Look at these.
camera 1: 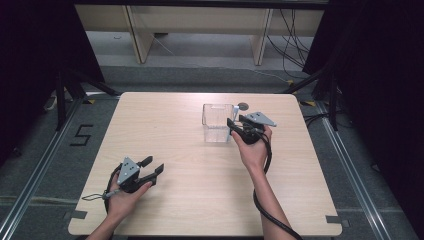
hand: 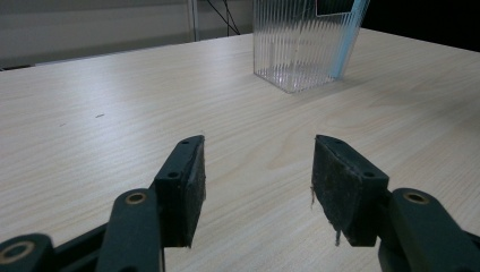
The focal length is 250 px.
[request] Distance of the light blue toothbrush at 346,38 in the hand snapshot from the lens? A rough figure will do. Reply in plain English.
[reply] The range from the camera to the light blue toothbrush at 346,38 in the hand snapshot is 29 cm.
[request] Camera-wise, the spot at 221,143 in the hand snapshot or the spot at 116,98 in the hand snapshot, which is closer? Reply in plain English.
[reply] The nearer to the camera, of the spot at 221,143 in the hand snapshot and the spot at 116,98 in the hand snapshot, is the spot at 221,143 in the hand snapshot.
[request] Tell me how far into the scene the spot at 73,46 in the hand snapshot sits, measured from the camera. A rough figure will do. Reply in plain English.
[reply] The distance between the lens and the spot at 73,46 in the hand snapshot is 128 cm.
